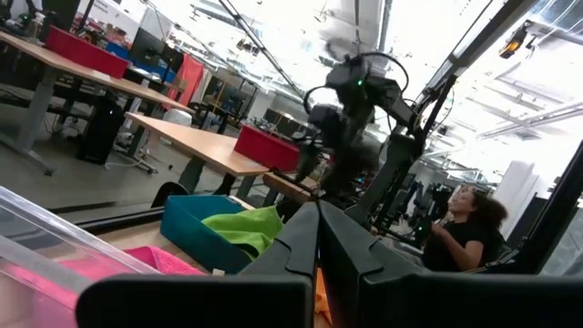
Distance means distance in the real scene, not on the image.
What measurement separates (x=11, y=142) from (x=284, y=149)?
2.31 m

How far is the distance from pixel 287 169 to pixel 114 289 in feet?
7.19

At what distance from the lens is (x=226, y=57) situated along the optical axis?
5161mm

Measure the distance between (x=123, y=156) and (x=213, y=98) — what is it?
1909mm

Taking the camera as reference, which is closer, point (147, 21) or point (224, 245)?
point (224, 245)

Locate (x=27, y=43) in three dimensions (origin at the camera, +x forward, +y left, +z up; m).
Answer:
(2.315, 2.106, 0.975)

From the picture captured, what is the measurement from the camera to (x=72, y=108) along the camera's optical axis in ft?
10.55

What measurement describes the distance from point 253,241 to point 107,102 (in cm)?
325.0

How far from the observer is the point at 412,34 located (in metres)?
3.90

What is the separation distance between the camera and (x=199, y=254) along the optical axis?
1.742ft

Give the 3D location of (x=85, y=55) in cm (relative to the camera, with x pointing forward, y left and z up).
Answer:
(263.1, 188.0, 100.4)

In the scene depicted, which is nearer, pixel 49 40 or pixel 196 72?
pixel 49 40

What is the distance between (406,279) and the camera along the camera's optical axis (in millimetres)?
45

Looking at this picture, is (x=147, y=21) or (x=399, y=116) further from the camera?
(x=147, y=21)

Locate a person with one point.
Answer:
(465,227)

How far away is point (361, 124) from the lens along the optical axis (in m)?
0.54

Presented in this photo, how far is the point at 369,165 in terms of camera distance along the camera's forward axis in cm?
52.5

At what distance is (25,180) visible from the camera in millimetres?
2105
